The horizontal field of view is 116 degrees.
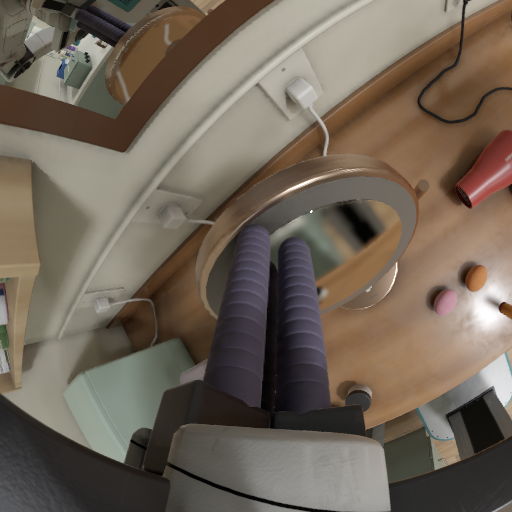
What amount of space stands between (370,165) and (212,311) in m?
0.152

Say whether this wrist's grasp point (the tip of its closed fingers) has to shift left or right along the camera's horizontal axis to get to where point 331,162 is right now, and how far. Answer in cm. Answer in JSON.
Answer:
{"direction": "right", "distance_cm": 3.2}

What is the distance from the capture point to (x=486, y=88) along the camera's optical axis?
0.265 meters

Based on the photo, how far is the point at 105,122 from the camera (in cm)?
17.4

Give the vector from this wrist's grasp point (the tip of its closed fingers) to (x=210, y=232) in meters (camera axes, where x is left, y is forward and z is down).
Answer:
(0.035, 0.006, -0.009)

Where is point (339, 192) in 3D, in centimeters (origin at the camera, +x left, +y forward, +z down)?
(-4.5, 12.9, -3.5)

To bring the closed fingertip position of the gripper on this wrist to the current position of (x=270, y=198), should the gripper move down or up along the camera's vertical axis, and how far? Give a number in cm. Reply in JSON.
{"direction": "up", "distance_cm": 2.4}

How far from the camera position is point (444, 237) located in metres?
0.343

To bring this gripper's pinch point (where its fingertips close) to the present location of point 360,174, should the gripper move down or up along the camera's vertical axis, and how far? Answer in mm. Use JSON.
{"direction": "up", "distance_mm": 39}

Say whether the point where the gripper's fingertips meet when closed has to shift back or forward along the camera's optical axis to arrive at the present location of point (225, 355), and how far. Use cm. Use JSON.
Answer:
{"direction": "back", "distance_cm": 7.6}

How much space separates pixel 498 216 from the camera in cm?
29.0

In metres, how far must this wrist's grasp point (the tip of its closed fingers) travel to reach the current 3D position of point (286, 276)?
0.038

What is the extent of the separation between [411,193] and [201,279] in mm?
154

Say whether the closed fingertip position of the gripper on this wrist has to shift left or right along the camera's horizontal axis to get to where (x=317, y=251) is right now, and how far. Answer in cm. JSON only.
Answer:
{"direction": "right", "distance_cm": 3.3}

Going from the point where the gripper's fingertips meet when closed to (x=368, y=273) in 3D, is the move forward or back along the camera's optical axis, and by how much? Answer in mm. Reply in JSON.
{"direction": "forward", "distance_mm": 79}

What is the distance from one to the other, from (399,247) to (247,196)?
0.152m

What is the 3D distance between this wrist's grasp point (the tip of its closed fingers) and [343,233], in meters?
0.054

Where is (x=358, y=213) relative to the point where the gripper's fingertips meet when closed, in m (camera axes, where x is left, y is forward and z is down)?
(-0.056, 0.006, -0.022)

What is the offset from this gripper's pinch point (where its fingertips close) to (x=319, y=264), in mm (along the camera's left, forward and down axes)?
(-38, 40, 11)

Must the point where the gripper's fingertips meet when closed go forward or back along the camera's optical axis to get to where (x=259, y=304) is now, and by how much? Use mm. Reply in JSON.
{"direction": "back", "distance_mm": 57}
